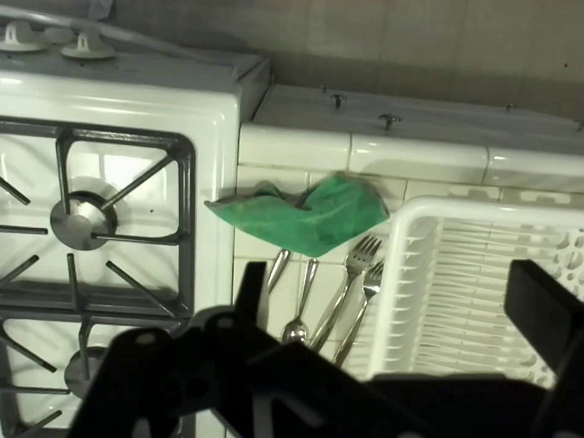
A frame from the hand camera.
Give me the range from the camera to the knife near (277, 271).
53.5 centimeters

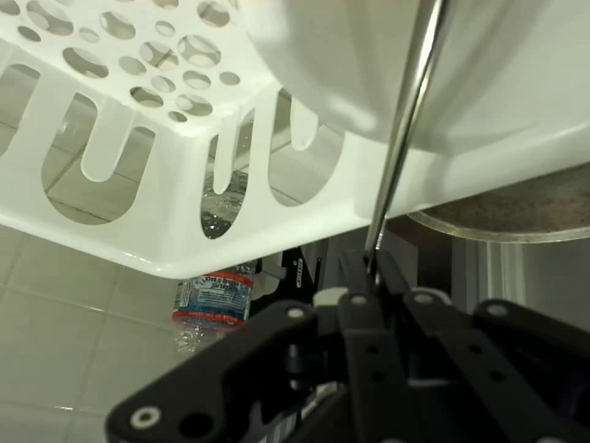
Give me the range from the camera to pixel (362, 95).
15.0 centimeters

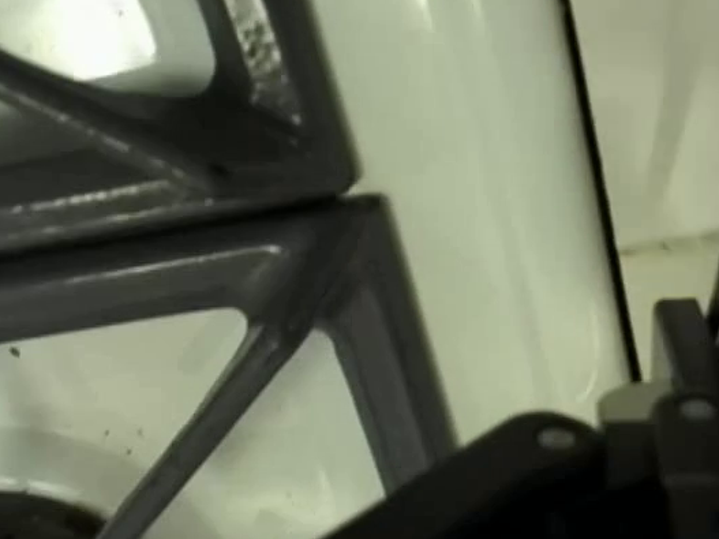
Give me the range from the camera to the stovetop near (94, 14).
21.8 centimeters

